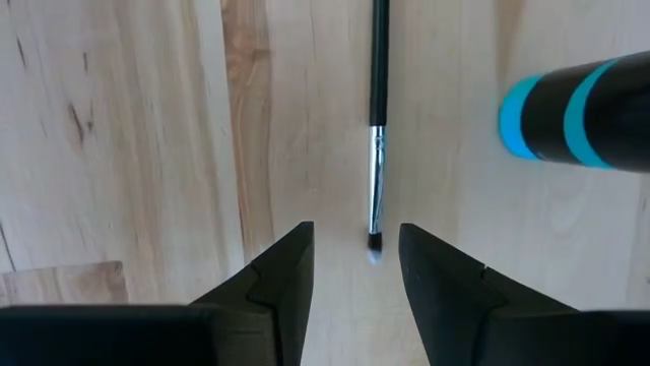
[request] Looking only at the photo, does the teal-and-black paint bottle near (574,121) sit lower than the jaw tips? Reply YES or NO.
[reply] NO
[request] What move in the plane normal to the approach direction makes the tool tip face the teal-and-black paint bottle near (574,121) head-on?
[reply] right 6.5 centimetres / up 4.0 centimetres
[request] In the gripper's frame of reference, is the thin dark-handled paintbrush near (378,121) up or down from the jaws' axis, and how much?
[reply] up 3.6 centimetres
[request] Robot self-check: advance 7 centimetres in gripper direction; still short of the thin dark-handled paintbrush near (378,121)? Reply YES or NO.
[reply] NO
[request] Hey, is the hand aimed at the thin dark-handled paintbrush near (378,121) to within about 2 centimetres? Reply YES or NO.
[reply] NO
